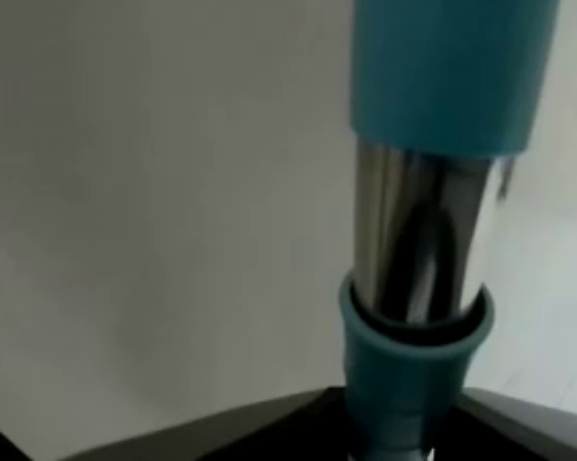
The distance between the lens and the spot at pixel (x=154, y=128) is 0.086 meters.
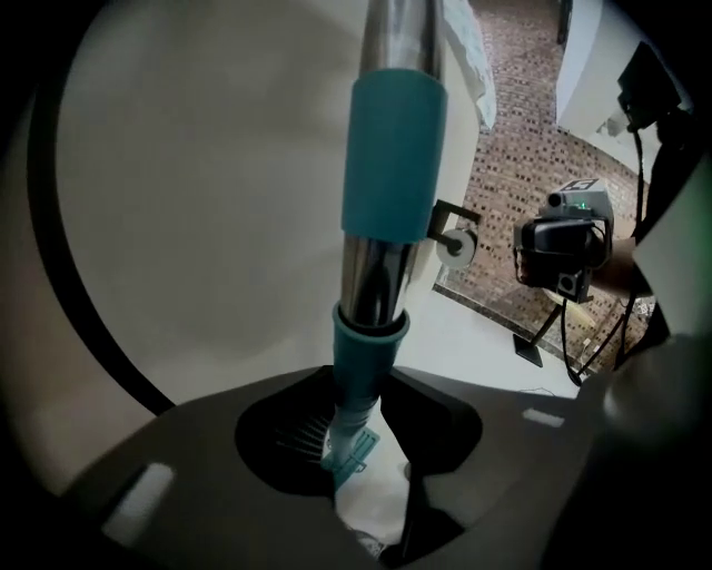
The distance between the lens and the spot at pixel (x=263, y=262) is 0.120 meters.
